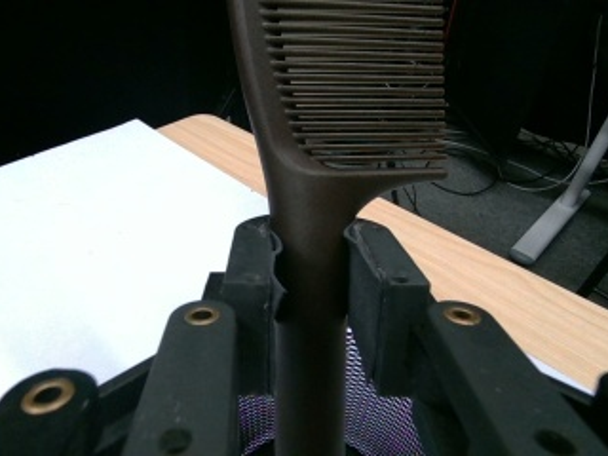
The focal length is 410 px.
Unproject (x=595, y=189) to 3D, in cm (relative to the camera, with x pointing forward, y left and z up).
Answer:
(162.6, -109.5, 14.7)

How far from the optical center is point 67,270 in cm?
28.5

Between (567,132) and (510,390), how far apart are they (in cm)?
193.7

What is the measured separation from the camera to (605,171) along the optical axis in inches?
62.49

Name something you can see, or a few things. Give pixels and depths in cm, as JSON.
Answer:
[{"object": "comb", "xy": [348, 86], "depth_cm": 8.3}]

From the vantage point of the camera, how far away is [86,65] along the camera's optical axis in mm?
846

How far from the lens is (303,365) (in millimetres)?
93

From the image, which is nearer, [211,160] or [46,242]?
[46,242]

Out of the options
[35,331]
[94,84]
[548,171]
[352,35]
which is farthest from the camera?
[548,171]

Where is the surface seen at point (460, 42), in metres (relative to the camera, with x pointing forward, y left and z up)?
(1.644, -0.607, 0.722)

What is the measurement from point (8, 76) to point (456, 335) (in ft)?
3.047

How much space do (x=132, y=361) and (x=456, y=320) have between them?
0.218 meters

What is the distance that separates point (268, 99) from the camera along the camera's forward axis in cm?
8.0

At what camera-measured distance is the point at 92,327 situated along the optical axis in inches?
9.85

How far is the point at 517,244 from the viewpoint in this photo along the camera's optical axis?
132.6cm

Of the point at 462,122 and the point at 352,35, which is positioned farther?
the point at 462,122

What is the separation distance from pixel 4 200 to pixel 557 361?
441 millimetres

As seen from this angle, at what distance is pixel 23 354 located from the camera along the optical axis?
233 millimetres
